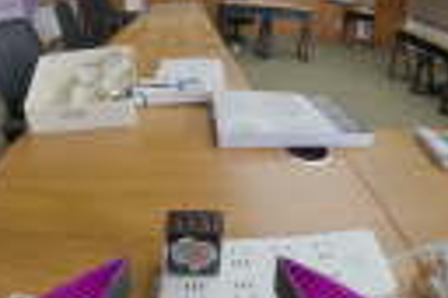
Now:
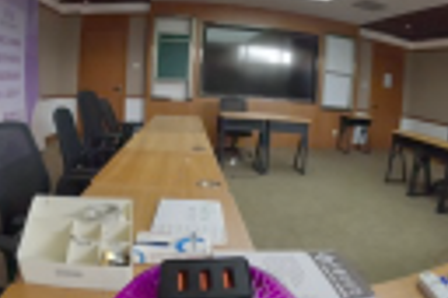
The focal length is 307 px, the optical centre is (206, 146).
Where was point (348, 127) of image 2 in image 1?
[352, 22]
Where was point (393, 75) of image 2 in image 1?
out of view
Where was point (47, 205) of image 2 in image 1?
[52, 62]
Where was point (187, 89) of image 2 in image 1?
out of view
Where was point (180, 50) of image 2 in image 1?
out of view
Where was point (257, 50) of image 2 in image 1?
out of view
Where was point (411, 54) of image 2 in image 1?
out of view
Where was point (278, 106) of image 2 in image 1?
out of view
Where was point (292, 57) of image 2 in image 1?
out of view
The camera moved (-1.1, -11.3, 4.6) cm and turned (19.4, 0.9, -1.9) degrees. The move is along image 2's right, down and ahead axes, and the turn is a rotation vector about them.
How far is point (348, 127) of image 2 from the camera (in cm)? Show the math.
Same point in image 1: (352, 22)
Lens distortion: too large to triangulate
Estimated depth ≈ 588.5 cm
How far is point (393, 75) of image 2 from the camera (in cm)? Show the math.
Same point in image 1: out of view, so can't triangulate
Estimated depth ≈ 595.5 cm
